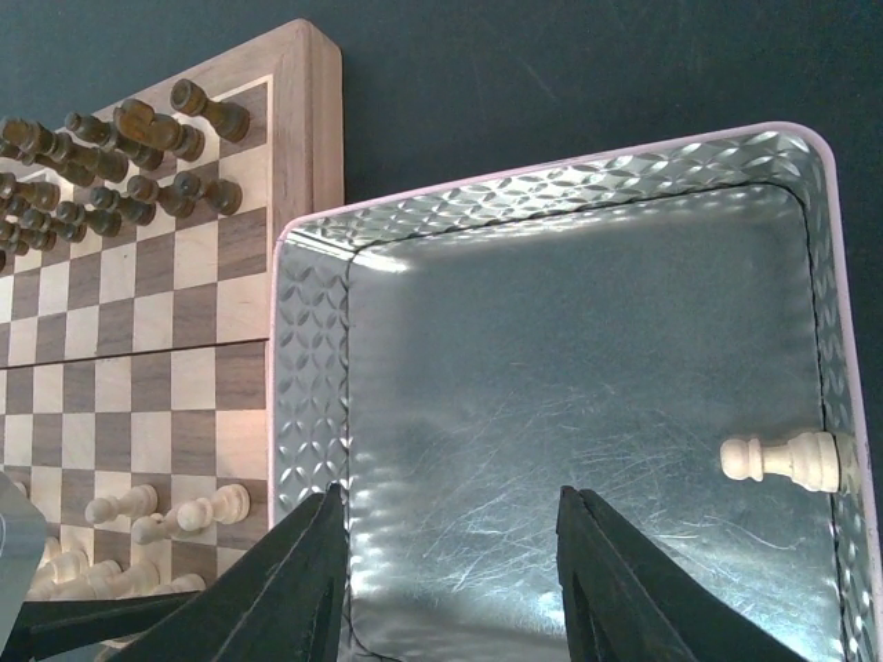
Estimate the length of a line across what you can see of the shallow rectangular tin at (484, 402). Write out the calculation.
True span ≈ 17.1 cm
Endpoints: (271, 409), (859, 391)
Apparent span = √((859 - 271)² + (409 - 391)²) = 588 px
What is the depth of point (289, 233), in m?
0.196
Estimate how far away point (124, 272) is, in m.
0.280
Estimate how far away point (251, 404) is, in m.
0.230
